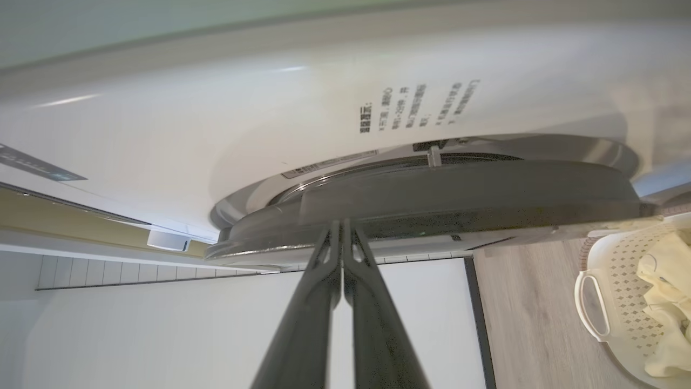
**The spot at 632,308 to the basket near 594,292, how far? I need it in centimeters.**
6.6cm

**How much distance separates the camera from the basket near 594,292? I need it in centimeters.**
41.0cm

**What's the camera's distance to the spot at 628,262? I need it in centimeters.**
39.6cm

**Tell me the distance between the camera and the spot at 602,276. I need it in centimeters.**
40.9cm

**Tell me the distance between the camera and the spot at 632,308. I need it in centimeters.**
39.7cm

